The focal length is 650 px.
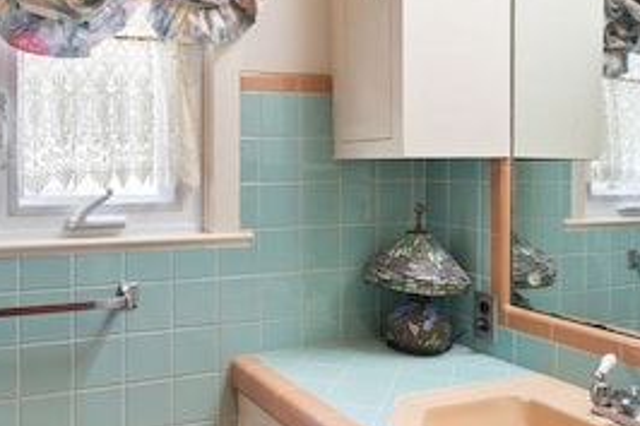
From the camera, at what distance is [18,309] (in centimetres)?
135

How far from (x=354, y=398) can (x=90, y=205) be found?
743 mm

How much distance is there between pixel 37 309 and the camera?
1375mm

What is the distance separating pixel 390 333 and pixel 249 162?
570 millimetres

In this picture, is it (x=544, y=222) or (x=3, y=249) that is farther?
(x=544, y=222)

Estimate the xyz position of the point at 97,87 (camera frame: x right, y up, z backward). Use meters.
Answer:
(-0.54, 0.30, -1.49)

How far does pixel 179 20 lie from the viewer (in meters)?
1.48

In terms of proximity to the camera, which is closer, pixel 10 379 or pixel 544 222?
pixel 10 379

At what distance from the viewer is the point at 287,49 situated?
170 centimetres

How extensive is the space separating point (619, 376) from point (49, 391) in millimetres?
1220

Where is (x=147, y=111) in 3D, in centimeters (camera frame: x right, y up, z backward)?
(-44, 25, -156)

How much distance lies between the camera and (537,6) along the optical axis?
158 centimetres

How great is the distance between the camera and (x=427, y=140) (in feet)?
4.95

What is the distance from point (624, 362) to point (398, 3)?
0.88 m

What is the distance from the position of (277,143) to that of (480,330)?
2.35 ft

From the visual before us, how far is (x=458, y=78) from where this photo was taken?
1.53 metres

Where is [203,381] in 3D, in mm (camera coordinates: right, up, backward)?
(-302, -419, -1615)

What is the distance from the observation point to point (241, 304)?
166 centimetres

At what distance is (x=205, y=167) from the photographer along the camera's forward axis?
1.62 m

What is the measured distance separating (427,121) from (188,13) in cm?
61
